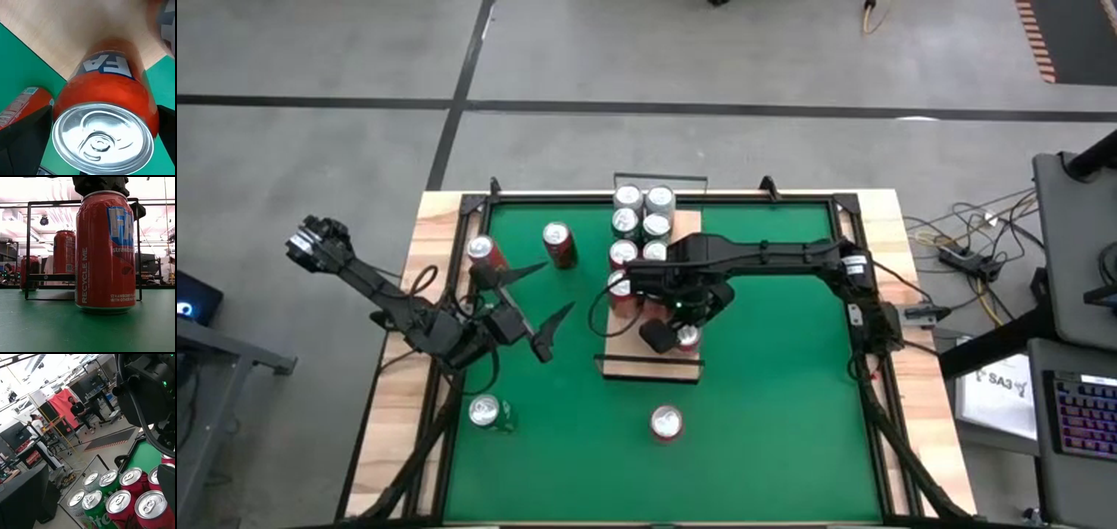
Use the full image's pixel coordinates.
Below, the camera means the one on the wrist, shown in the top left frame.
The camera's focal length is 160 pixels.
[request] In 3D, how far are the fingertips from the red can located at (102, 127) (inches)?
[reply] Approximately 0.9 inches
